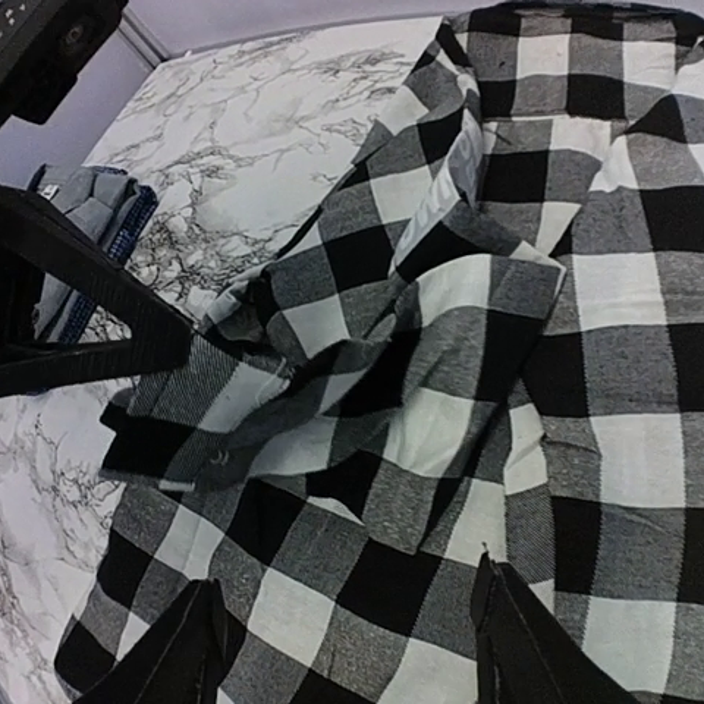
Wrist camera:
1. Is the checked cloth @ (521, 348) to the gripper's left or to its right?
right
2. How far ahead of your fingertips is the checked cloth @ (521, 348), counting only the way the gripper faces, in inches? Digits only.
5
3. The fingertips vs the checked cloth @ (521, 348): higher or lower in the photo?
lower
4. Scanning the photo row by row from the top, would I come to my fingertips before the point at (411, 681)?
yes
